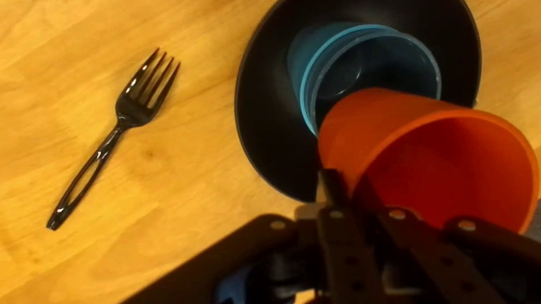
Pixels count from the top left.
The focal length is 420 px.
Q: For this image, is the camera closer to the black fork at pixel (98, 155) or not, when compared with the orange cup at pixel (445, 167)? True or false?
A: false
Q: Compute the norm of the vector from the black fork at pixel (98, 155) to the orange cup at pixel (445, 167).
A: 25.2 centimetres
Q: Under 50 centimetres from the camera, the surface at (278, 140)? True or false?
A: true
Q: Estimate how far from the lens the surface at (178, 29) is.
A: 29.9 centimetres
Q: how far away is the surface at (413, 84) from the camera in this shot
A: 27.1 centimetres
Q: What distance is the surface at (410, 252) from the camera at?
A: 10.4 centimetres
